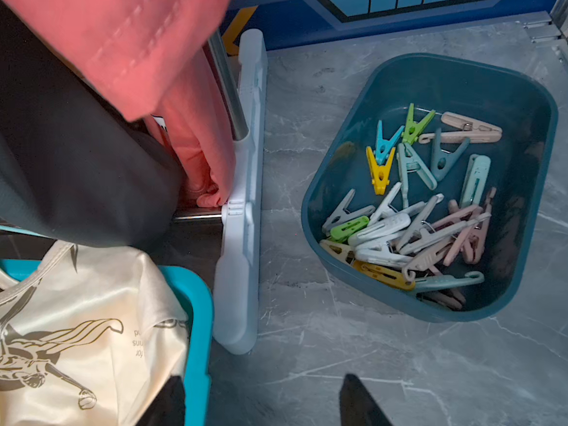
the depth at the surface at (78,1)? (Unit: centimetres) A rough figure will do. 6 centimetres
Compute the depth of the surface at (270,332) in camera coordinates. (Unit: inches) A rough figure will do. 12 inches
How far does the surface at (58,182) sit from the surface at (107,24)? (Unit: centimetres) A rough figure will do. 17 centimetres
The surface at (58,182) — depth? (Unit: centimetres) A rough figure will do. 20 centimetres
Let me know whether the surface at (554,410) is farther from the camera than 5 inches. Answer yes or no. yes
